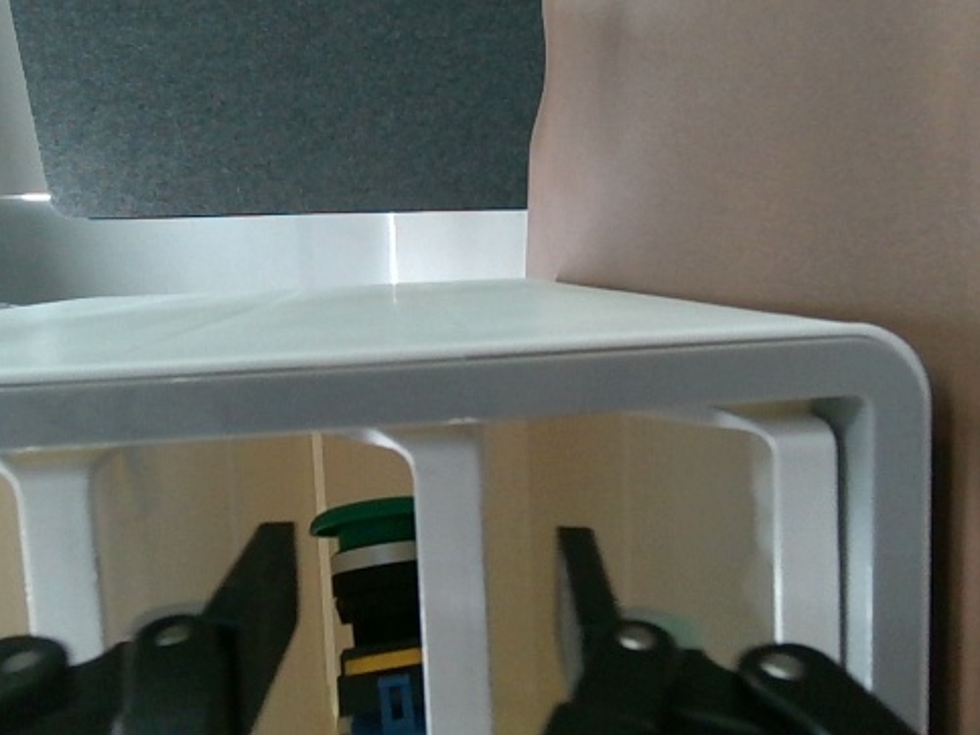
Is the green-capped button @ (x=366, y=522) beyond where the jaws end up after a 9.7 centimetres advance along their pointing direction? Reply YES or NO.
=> NO
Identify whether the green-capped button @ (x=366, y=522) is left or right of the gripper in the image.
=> Going by the photo, left.
